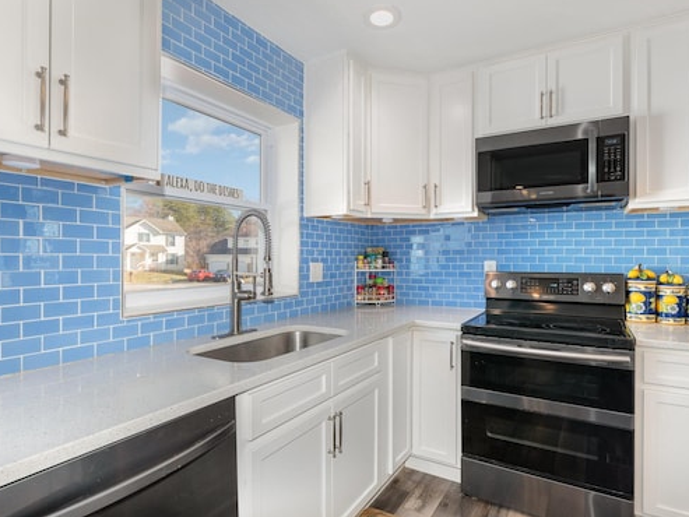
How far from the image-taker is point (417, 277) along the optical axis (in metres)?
2.97

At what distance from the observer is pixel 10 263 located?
4.21ft

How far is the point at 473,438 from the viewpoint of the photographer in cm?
209

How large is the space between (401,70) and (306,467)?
7.32 feet

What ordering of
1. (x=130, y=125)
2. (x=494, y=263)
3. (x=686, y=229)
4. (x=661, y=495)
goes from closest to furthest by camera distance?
(x=130, y=125) < (x=661, y=495) < (x=686, y=229) < (x=494, y=263)

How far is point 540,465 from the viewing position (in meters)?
1.92

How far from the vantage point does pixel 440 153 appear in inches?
99.9

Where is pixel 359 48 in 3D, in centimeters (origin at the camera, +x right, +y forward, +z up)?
(9, 230, 118)

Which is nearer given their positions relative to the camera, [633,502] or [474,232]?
[633,502]

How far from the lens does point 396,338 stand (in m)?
2.18

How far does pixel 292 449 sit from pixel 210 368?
1.36ft

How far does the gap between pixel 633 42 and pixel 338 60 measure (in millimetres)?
1528

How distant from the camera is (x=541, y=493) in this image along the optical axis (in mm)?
1911

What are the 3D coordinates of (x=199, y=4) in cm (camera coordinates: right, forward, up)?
(-64, 184, 112)

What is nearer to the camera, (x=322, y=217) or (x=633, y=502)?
(x=633, y=502)

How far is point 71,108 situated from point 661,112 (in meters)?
2.44

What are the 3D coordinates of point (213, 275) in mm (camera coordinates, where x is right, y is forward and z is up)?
(-658, 2101, -88)

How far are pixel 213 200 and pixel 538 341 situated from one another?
1.72 m

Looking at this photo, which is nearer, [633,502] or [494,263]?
[633,502]

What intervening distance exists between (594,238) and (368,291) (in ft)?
4.77

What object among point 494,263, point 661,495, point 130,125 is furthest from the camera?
point 494,263

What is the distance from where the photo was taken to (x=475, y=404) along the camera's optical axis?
2.06m

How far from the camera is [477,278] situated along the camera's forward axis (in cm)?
273
